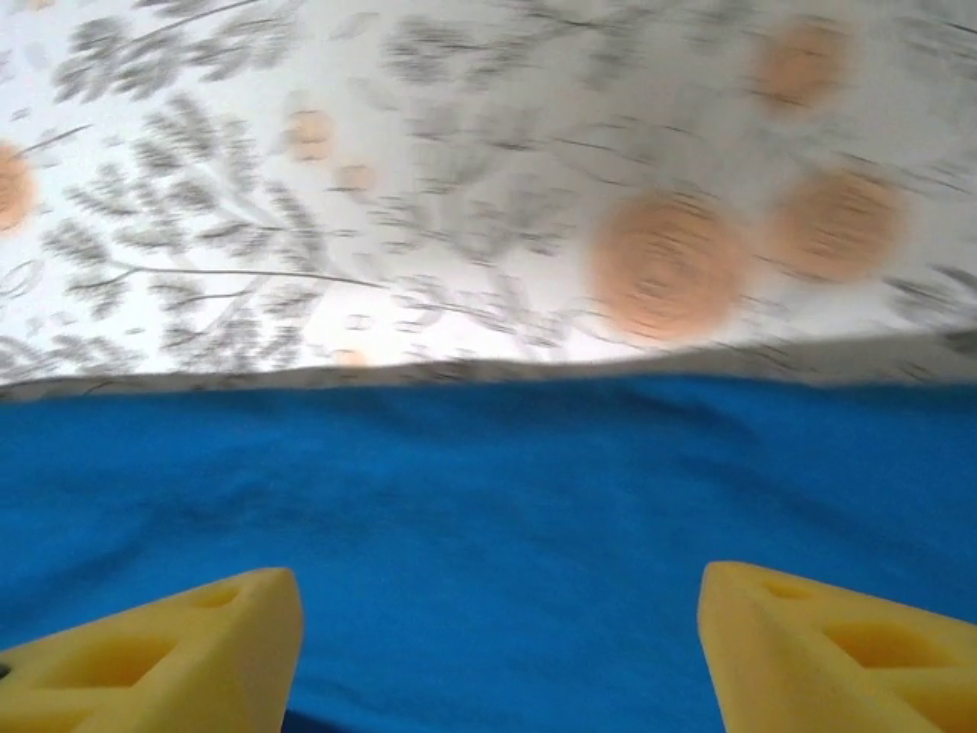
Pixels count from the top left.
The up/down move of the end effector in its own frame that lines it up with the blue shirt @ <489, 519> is 4 centimetres down.
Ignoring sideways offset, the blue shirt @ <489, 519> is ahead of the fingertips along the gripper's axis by 7 centimetres.
